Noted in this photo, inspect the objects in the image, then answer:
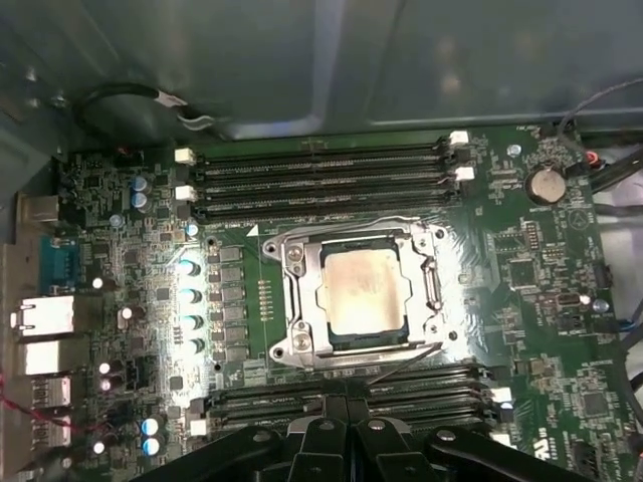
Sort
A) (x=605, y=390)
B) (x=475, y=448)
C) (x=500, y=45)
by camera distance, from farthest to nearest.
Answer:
(x=605, y=390), (x=500, y=45), (x=475, y=448)

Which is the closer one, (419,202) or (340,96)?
(340,96)

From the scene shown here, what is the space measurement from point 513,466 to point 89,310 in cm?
19.2

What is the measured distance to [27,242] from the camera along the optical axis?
19.1 cm

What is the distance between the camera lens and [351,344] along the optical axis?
0.694 feet

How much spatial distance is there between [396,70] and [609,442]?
8.86 inches

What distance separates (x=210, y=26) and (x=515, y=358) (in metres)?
0.218

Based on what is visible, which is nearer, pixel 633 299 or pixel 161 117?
pixel 161 117

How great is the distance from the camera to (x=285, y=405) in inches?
8.07

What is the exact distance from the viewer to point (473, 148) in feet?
0.771

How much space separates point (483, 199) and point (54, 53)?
0.216 meters

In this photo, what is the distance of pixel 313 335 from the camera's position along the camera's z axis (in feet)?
0.680

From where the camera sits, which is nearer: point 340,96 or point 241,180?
point 340,96

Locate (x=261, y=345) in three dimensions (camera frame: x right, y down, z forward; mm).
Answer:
(-32, 53, 211)

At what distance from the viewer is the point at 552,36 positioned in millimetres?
160

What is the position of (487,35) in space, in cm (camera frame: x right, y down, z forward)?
(6.6, -8.4, 15.7)

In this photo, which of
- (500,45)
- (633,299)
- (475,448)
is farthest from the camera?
(633,299)

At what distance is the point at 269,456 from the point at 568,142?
9.57 inches

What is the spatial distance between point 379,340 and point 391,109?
0.124m

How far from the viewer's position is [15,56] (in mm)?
143

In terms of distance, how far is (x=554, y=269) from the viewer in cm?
22.7

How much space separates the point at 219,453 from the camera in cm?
9.8

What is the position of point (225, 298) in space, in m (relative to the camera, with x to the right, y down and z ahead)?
(-0.050, 0.028, 0.208)
